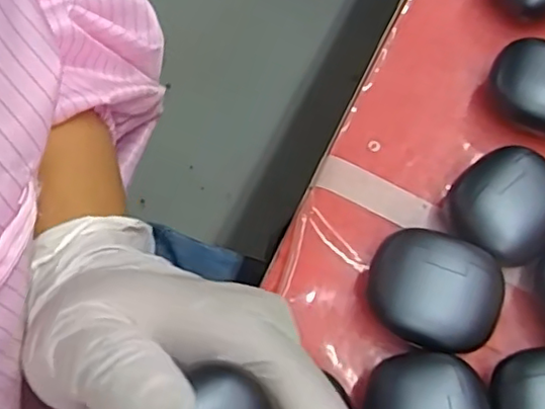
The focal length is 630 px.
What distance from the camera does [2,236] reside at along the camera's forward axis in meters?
0.165

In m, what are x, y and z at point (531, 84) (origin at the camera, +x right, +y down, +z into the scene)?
(0.130, -0.060, 0.322)

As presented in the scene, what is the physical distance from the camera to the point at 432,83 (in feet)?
1.163

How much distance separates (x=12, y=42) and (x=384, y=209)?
204 mm

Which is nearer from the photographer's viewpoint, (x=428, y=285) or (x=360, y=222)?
(x=428, y=285)

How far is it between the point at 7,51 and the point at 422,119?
9.30 inches

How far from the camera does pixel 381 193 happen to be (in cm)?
32.0

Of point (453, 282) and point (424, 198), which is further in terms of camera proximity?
point (424, 198)

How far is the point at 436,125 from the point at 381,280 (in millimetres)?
103

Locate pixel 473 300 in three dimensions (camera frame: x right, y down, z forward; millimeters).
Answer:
(84, 40, 268)

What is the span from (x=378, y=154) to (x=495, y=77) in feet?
0.239

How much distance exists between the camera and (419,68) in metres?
0.361

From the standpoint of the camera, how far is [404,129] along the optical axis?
0.339 metres

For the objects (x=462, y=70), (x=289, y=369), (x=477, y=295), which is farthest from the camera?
(x=462, y=70)

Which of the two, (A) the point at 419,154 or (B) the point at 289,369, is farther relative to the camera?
(A) the point at 419,154

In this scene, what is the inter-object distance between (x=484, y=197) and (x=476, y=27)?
0.129 m

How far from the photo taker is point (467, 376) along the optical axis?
25.9cm

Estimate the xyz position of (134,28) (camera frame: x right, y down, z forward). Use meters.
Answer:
(-0.062, -0.080, 0.284)

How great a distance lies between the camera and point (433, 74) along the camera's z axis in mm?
358

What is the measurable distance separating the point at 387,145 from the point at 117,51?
0.145 metres

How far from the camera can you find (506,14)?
36.5cm

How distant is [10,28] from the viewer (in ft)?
0.514

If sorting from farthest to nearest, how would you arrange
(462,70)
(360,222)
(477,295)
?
(462,70) > (360,222) > (477,295)
